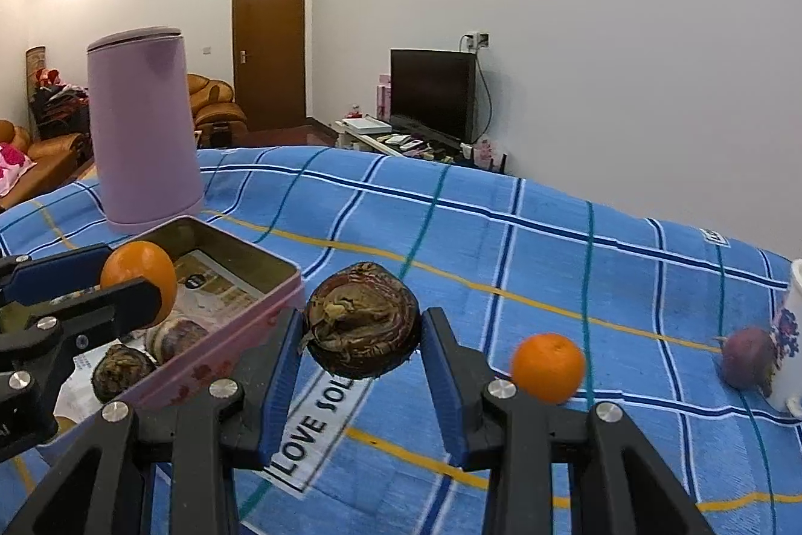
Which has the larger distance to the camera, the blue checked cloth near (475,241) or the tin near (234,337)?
blue checked cloth

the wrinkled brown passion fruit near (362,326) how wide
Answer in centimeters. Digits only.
3.8

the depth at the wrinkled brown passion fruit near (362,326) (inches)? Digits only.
4.4

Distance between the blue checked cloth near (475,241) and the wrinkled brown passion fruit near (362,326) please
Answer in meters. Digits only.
0.229

